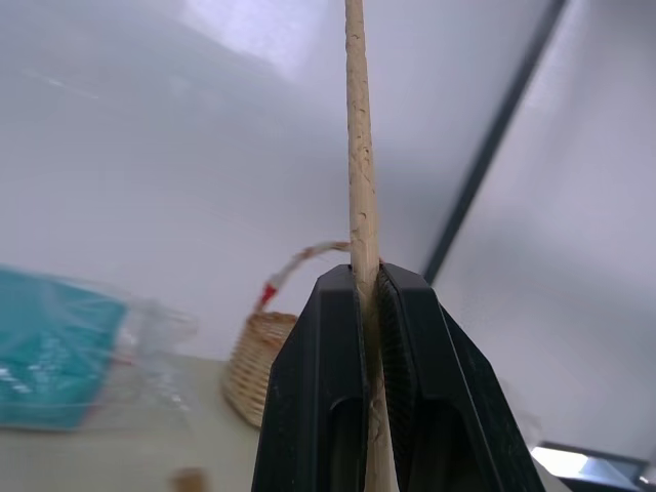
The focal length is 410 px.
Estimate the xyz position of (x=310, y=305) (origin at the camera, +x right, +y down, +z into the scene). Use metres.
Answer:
(-0.003, 0.011, 0.075)

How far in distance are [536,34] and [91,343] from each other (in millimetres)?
907

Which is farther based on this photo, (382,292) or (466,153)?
(466,153)

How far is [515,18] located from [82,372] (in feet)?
2.959

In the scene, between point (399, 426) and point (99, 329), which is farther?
point (99, 329)

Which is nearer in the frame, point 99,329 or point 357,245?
point 357,245

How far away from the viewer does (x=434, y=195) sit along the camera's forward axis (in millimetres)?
819

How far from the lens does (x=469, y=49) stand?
30.40 inches

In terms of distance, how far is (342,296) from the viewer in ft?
0.246

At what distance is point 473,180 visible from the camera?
0.832 m

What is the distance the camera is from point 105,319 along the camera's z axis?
0.439 meters

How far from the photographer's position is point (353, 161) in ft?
0.344

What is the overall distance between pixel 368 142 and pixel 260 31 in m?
0.643

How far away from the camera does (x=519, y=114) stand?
82.2cm

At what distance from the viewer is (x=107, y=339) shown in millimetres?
414

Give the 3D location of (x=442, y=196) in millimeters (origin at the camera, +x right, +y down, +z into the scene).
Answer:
(229, -103, 824)

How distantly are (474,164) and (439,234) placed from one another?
0.514ft
